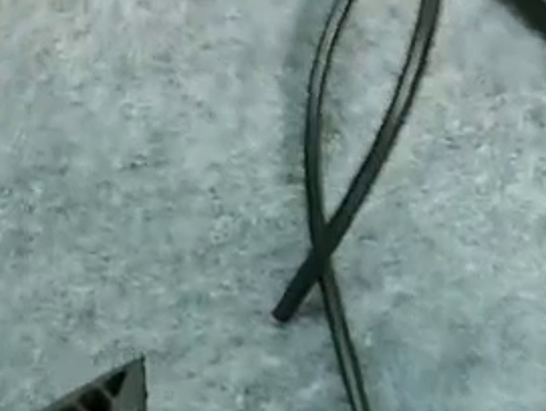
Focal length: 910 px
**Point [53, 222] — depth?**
About 22.0 cm.

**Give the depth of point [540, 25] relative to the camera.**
About 21.7 cm.

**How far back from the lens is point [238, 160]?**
About 21.8 cm.

